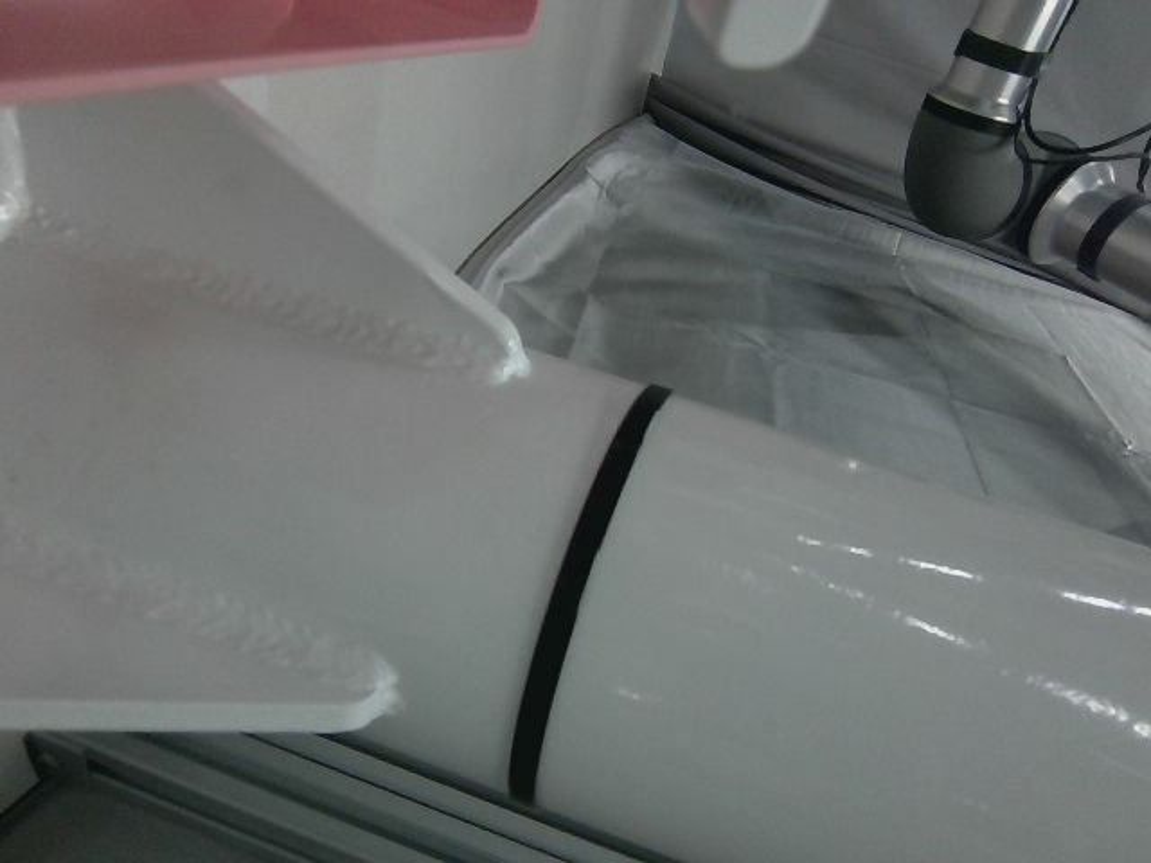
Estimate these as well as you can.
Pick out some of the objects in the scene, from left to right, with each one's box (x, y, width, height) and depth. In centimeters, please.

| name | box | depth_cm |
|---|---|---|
| silver plastic sheet | [464, 119, 687, 424] | 90.5 |
| white metal pipe | [932, 0, 142, 126] | 78.3 |

